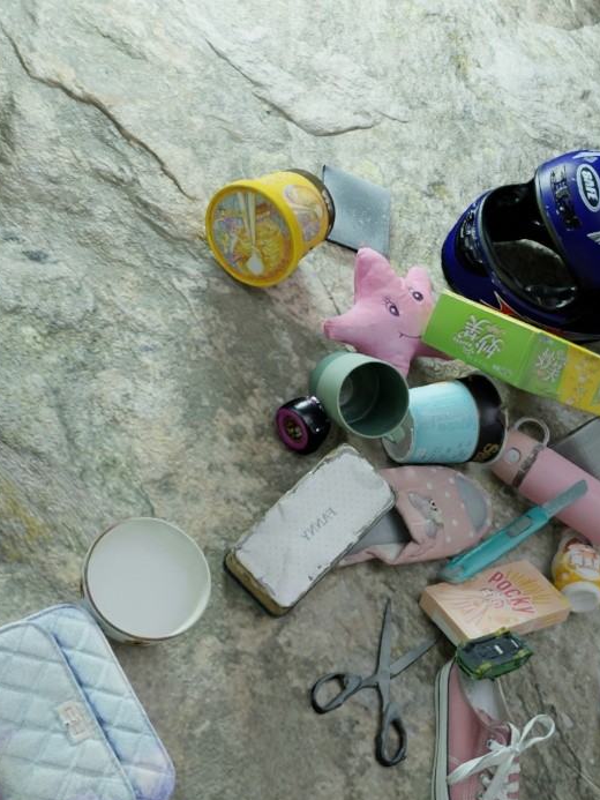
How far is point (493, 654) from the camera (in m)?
1.058
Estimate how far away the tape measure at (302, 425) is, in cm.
112.8
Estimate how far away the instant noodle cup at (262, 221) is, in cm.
120.7
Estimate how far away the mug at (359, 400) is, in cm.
115.1
